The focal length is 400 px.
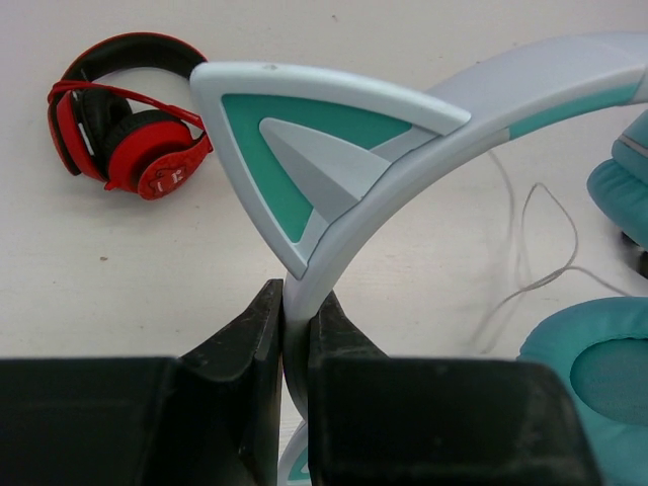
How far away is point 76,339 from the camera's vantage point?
377 mm

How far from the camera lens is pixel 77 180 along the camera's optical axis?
411 mm

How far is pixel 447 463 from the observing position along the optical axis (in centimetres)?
3.1

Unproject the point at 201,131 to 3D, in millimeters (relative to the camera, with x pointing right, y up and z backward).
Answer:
(-118, 119, -409)

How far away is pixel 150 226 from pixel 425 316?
31.3 cm

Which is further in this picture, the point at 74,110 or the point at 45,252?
the point at 45,252

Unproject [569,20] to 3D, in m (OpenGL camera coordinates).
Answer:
(0.381, 0.340, -0.592)

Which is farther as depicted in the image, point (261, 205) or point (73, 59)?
point (73, 59)

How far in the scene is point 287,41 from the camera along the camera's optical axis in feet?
1.625

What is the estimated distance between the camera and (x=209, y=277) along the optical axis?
16.22 inches

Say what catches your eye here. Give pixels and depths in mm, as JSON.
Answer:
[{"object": "cat ear", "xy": [305, 142], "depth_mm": 81}]

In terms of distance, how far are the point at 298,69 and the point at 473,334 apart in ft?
1.436

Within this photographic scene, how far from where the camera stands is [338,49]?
0.506 meters

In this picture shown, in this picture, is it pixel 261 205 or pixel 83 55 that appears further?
pixel 83 55

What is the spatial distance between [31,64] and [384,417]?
0.551m

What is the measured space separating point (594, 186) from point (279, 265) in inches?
13.36

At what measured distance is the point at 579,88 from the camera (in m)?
0.071

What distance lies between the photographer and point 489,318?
0.457 metres
